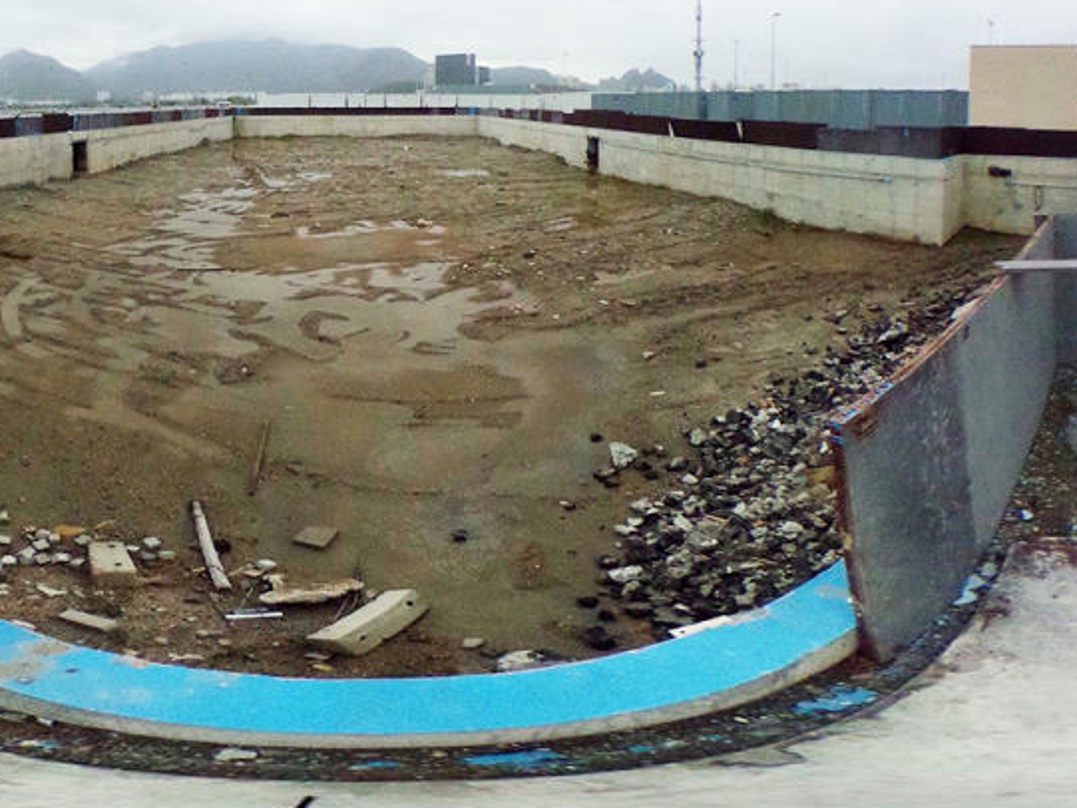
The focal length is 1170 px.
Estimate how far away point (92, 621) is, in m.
7.211
